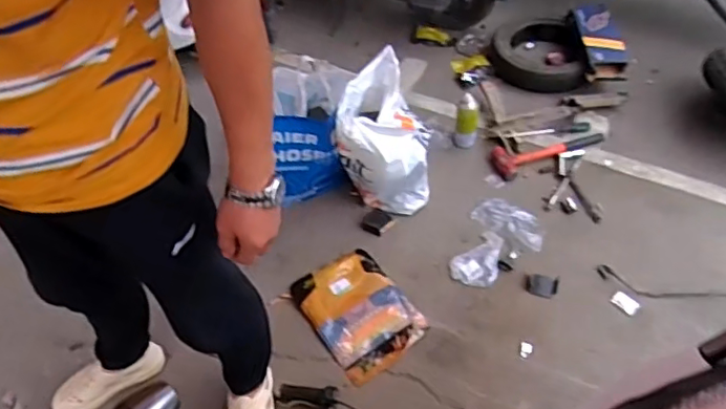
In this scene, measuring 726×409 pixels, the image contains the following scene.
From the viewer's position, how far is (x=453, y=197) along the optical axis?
5.195ft

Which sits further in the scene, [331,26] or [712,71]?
[331,26]

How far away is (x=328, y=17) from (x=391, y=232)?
31.57 inches

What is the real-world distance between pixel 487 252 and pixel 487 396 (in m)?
0.349

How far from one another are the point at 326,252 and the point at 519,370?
554 millimetres

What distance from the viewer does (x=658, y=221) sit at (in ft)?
5.079

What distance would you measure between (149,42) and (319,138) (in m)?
0.855

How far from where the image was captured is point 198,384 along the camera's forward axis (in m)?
1.352

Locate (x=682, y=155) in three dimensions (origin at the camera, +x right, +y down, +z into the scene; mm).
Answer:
(819, -125, 1578)

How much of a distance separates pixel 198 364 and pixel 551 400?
2.540 ft

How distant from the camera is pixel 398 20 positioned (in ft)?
6.226

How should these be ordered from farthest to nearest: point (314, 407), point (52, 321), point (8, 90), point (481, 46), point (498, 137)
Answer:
1. point (481, 46)
2. point (498, 137)
3. point (52, 321)
4. point (314, 407)
5. point (8, 90)

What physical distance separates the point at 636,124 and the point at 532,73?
306mm

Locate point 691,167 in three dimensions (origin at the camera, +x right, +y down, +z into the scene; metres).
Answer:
(0.829, -0.094, 1.551)

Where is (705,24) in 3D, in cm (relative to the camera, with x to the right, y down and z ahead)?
(91.2, -47.9, 163.8)

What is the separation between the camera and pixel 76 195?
0.675m

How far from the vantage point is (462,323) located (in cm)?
145.3

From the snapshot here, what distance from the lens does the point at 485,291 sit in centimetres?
146.3

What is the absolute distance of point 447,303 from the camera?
4.855 ft

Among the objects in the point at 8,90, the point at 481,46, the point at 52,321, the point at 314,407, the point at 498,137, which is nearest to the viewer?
the point at 8,90

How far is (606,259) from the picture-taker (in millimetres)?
1463

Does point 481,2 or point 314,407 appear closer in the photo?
point 314,407

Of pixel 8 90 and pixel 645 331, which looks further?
pixel 645 331
